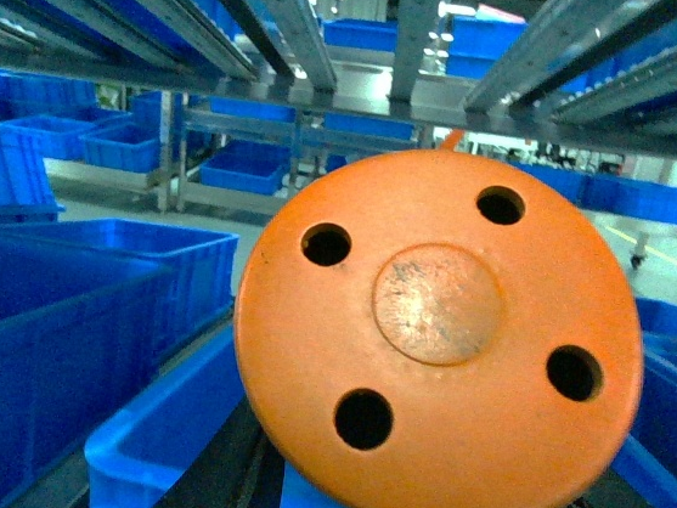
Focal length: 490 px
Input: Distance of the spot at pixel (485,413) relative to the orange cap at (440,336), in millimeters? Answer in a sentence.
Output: Measured in 3D, the distance from the orange cap at (440,336) to the spot at pixel (485,413) is 12 millimetres.
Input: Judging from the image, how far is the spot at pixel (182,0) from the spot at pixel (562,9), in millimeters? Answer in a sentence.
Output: A straight line from the spot at pixel (182,0) to the spot at pixel (562,9) would be 401 millimetres long.
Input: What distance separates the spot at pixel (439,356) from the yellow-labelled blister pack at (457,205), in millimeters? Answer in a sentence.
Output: I can't find the yellow-labelled blister pack in this picture.
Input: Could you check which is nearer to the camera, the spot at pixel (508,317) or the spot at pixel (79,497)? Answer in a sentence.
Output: For the spot at pixel (508,317) versus the spot at pixel (79,497), closer to the camera is the spot at pixel (508,317).
